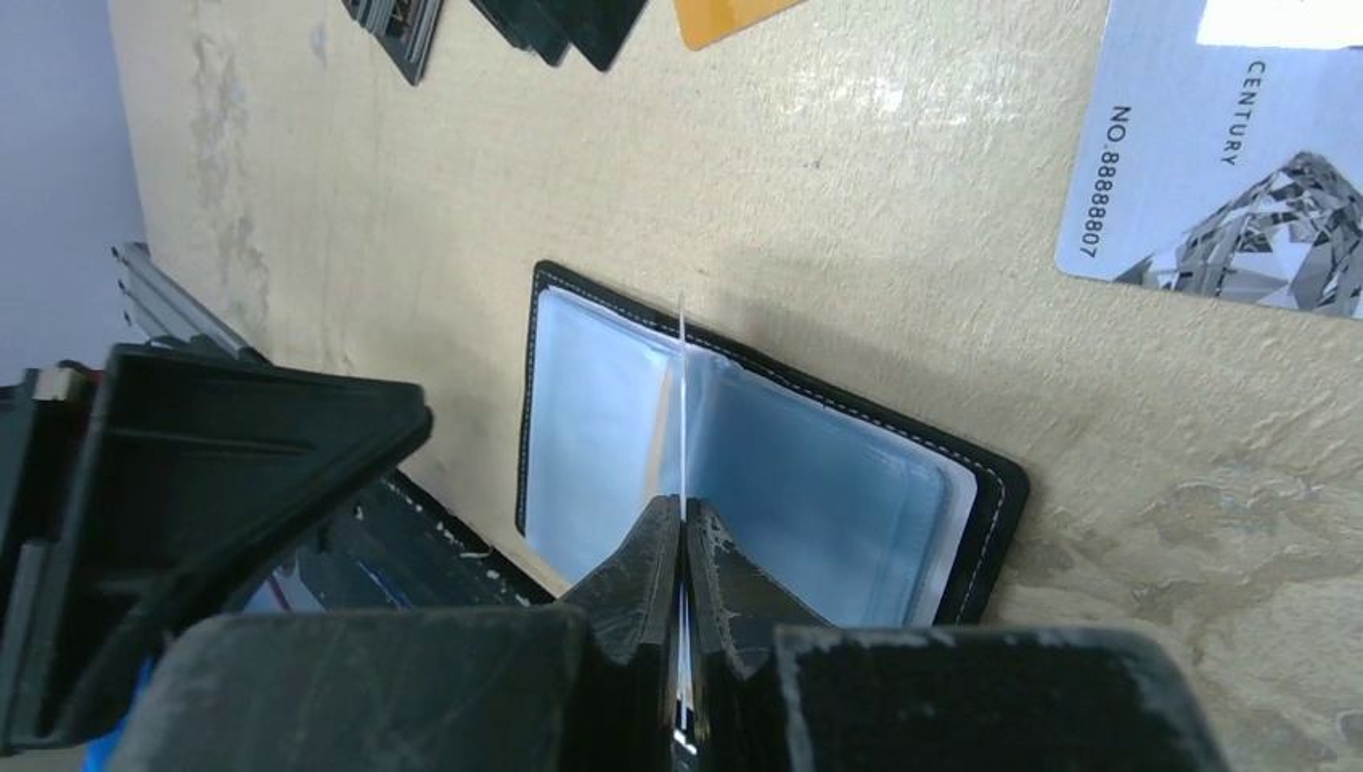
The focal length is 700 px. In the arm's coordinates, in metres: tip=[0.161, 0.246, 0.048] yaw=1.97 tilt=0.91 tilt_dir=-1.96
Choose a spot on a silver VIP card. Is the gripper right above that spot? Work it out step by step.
Silver VIP card: at (1214, 208)
Going straight down, the gripper lands at: (778, 479)
Offset right in the picture ~ 0.080 m
Offset up in the picture ~ 0.063 m
Picture right, in the arm's axes = (cos(yaw), sin(yaw)) = (cos(1.97), sin(1.97)) = (-0.389, 0.921)
Picture up, in the arm's axes = (-sin(yaw), cos(yaw)) = (-0.921, -0.389)
Move = offset right * picture right + offset up * picture up = 0.080 * (-0.389, 0.921) + 0.063 * (-0.921, -0.389) = (-0.089, 0.049) m
New position = tip + move = (0.161, 0.246) + (-0.089, 0.049) = (0.072, 0.295) m
Length of the move = sqrt((-0.089)**2 + 0.049**2) = 0.102 m
Lined up (within 0.02 m)? 0.102 >= 0.02, so no
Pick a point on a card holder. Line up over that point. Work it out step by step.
Card holder: at (868, 505)
Going straight down, the gripper lands at: (778, 479)
Offset right in the picture ~ 0.023 m
Offset up in the picture ~ -0.002 m
Picture right, in the arm's axes = (cos(yaw), sin(yaw)) = (cos(1.97), sin(1.97)) = (-0.389, 0.921)
Picture up, in the arm's axes = (-sin(yaw), cos(yaw)) = (-0.921, -0.389)
Move = offset right * picture right + offset up * picture up = 0.023 * (-0.389, 0.921) + (-0.002) * (-0.921, -0.389) = (-0.007, 0.022) m
New position = tip + move = (0.161, 0.246) + (-0.007, 0.022) = (0.154, 0.268) m
Length of the move = sqrt((-0.007)**2 + 0.022**2) = 0.023 m
Lined up to begin with (within 0.02 m)? 0.023 >= 0.02, so no
